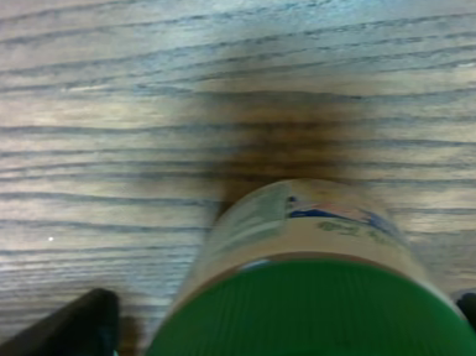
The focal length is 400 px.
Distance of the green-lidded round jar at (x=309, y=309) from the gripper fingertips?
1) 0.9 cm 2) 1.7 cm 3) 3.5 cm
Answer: 3
